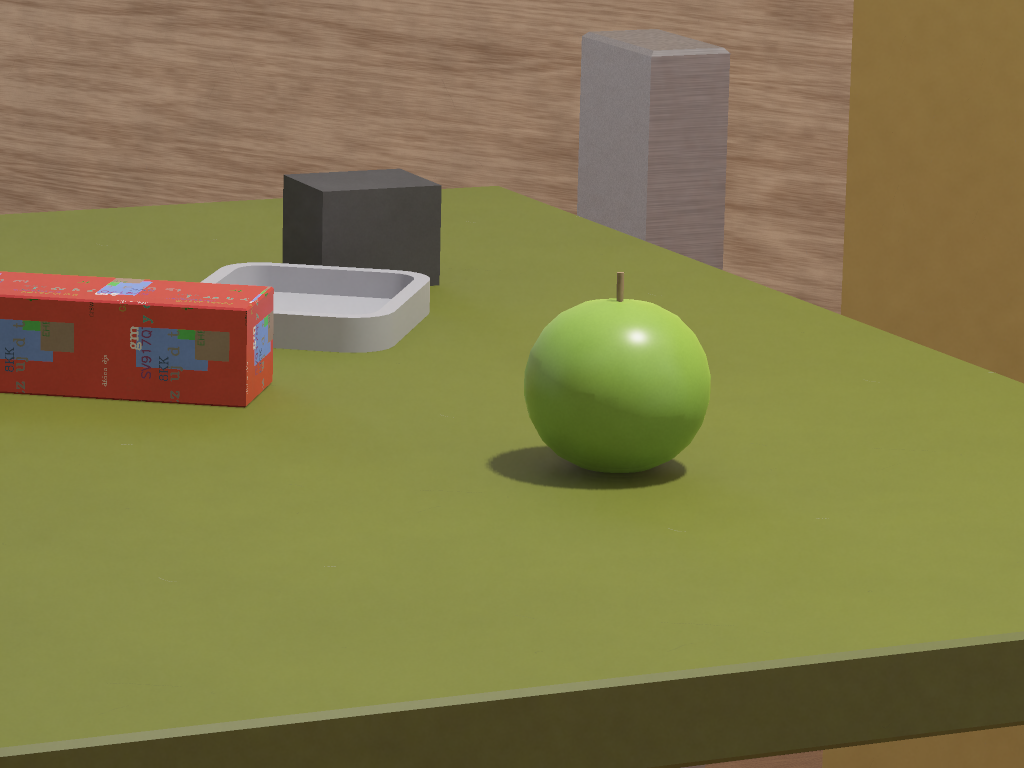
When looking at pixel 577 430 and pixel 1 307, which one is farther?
pixel 1 307

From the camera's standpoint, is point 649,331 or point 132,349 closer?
point 649,331

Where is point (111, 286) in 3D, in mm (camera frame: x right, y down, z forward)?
(-151, -37, 1617)

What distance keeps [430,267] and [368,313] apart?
0.081m

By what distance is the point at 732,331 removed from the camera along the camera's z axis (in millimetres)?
1750

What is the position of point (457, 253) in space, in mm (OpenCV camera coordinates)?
(-24, -58, 1903)

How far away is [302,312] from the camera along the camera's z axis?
5.564ft

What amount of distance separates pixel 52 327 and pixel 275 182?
9.792ft

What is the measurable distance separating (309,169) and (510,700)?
333.1 cm

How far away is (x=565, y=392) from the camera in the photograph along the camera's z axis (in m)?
1.477

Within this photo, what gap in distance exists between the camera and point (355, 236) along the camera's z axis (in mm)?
1809

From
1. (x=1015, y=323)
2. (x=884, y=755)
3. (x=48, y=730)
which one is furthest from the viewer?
(x=884, y=755)

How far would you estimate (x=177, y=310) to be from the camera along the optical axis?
1.586 meters

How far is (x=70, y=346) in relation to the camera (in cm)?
159.6

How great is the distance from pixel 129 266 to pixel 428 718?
65.9 centimetres

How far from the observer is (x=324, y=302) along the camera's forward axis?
5.815 ft

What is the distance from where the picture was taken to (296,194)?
182.5cm
